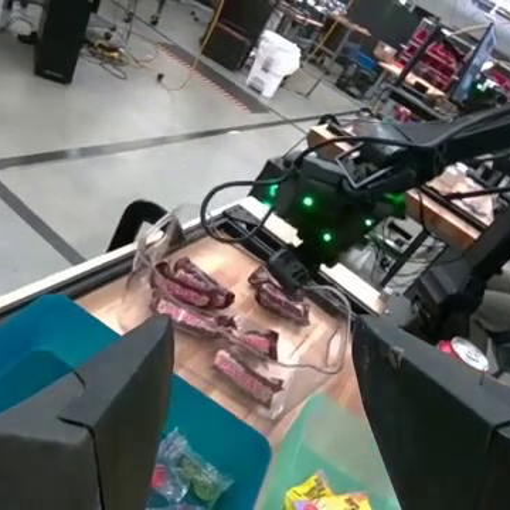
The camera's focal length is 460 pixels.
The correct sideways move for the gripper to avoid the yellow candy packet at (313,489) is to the left.
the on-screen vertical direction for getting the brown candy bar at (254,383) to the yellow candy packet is down
